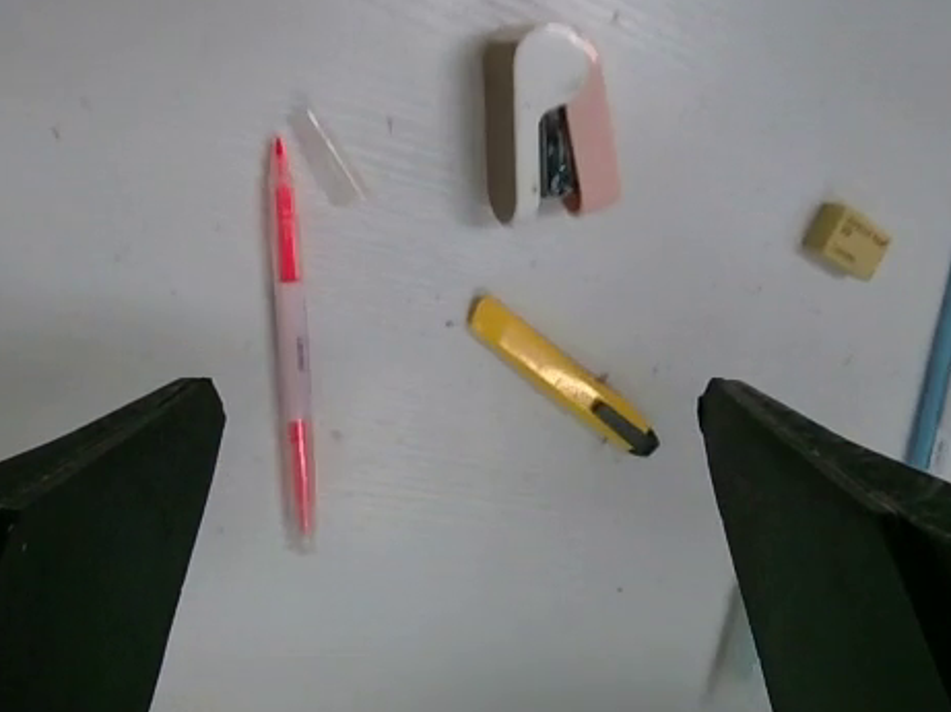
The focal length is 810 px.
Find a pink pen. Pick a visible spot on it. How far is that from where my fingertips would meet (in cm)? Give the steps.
Where the fingertips would meet: at (459, 394), depth ≈ 14.9 cm
Pink pen: at (289, 296), depth ≈ 26.4 cm
Forward = object depth − fingertip depth = 26.4 − 14.9 = 11.5 cm
Right of the fingertips ≈ -6.0 cm
Down from the fingertips ≈ -2.0 cm
Straight-line distance = √(forward² + right² + down²) = √(11.5² + (-6.0)² + (-2.0)²) = 13.1 cm
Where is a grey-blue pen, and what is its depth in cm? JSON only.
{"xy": [927, 448], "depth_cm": 39.8}
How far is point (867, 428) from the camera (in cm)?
38.8
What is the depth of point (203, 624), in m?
0.29
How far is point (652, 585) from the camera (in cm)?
36.3
